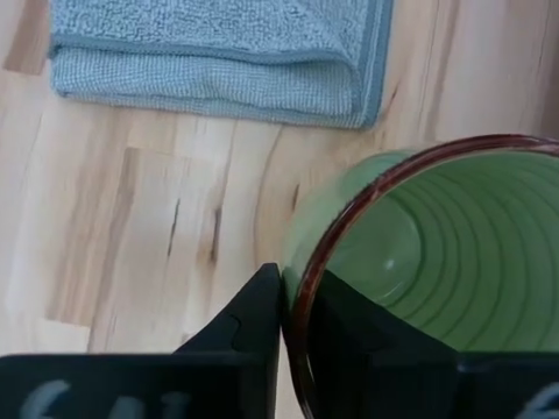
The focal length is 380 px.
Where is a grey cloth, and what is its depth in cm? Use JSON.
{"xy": [268, 59], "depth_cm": 16.7}
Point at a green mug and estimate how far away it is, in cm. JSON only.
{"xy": [465, 228], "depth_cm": 13.6}
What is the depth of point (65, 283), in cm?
18.4
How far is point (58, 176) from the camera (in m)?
0.184
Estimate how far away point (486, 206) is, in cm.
12.3
